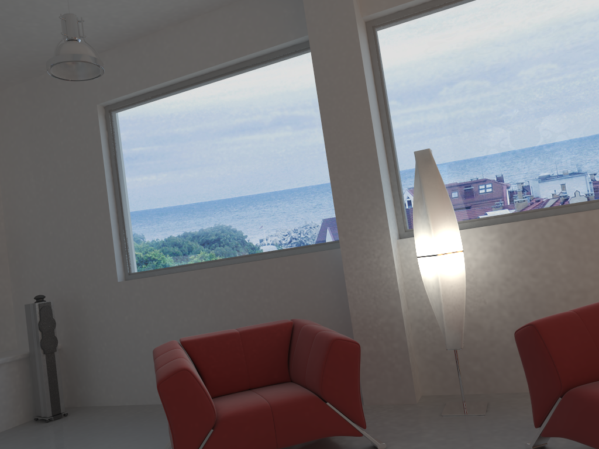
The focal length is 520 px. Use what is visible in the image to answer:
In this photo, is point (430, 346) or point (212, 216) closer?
point (430, 346)

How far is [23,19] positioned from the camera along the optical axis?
4382 mm

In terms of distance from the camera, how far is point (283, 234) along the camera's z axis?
14.9 ft

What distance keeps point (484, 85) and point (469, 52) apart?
0.92 ft

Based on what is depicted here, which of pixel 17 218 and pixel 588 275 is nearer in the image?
pixel 588 275

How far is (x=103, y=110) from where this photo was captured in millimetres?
5310

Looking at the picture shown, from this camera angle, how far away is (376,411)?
371cm

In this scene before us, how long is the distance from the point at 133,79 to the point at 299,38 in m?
1.76

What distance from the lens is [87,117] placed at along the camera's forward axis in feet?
17.3

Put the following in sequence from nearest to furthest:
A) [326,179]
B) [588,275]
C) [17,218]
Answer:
1. [588,275]
2. [326,179]
3. [17,218]

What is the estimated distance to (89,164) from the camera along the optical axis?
17.3 feet

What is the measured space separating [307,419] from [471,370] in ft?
5.08

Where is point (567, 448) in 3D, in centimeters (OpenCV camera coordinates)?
(137, 115, 265)

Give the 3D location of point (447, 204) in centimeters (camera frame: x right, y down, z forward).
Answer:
(100, -13, 351)

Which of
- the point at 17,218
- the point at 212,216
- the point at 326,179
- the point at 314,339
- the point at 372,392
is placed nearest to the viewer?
the point at 314,339

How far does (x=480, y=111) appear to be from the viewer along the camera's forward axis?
3.92 metres

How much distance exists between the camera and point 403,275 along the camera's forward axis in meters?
4.01

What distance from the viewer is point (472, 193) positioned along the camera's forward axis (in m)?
3.94

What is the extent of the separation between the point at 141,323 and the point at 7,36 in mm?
2866

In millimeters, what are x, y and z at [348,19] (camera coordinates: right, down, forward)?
(380, -1582, 3990)

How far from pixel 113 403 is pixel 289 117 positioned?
3270 mm

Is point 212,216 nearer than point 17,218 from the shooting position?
Yes

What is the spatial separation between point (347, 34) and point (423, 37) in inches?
24.1
